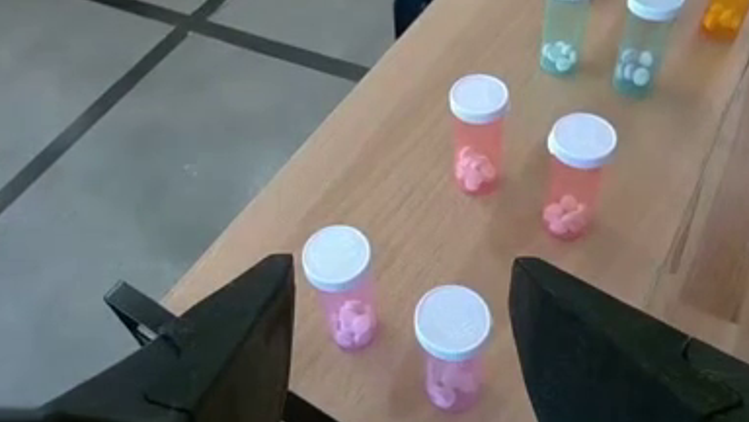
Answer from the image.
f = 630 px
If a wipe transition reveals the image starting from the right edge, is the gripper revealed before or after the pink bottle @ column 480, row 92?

after

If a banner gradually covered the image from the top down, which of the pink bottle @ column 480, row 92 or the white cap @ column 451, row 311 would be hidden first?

the pink bottle

